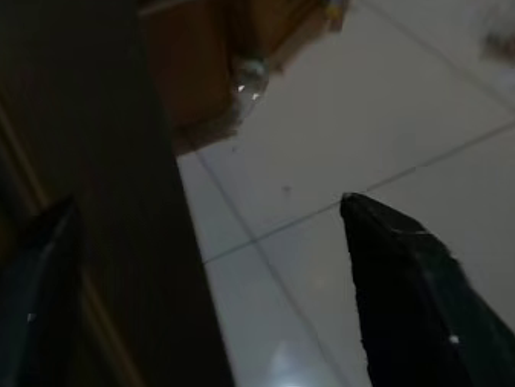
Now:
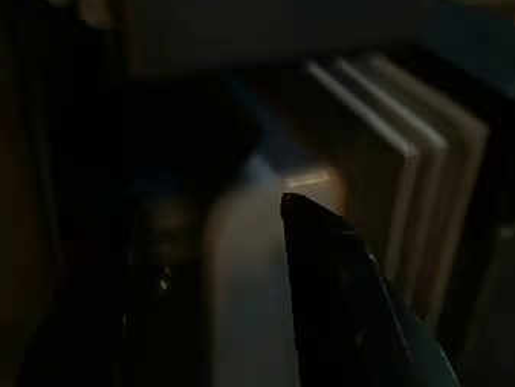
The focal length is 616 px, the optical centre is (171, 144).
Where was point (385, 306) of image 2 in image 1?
on the gripper
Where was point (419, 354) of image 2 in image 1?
on the gripper
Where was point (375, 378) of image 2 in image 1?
on the gripper
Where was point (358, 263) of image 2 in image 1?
on the gripper
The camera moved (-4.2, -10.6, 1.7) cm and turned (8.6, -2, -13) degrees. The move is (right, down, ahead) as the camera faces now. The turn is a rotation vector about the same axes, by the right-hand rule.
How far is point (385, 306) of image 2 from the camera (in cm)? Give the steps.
Match in image 1: it moves with the camera, so can't triangulate
Depth ≈ 7.5 cm
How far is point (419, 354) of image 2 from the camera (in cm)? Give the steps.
Match in image 1: it moves with the camera, so can't triangulate
Depth ≈ 7.0 cm
